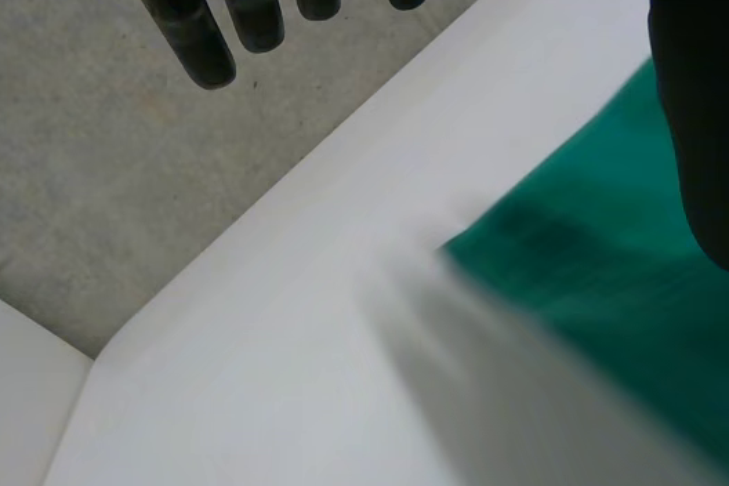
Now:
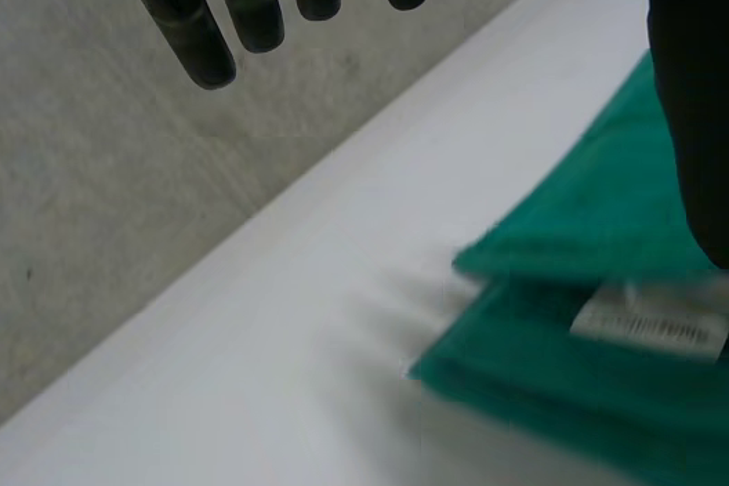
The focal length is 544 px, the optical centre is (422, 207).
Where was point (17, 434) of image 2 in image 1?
[262, 214]
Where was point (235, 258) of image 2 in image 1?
[430, 69]
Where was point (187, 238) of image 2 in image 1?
[379, 56]
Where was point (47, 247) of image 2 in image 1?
[267, 61]
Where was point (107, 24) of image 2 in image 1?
out of view
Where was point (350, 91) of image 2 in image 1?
out of view
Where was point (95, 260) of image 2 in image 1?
[305, 74]
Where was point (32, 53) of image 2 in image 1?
out of view
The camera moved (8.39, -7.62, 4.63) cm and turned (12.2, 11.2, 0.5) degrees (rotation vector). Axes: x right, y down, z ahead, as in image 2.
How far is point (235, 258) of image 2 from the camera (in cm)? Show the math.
In image 1: (430, 69)
Lens distortion: small
With the camera's turn undone = (430, 69) rotated by (-12.2, -11.2, -0.5) degrees = (323, 187)
Parallax in x = 323 − 235 = 88 px
Pixels from centre = 323 − 422 = -99 px
Depth = (focal length × move right − pixels from centre × move ahead) ÷ parallax = (544 × 8.39 − (-99) × 4.63) ÷ 88 = (4564.16 − (-458.37)) ÷ 88 = 5022.53 ÷ 88 = 57.1 cm
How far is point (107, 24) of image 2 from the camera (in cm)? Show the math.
In image 1: out of view, so can't triangulate
Depth ≈ 55.4 cm
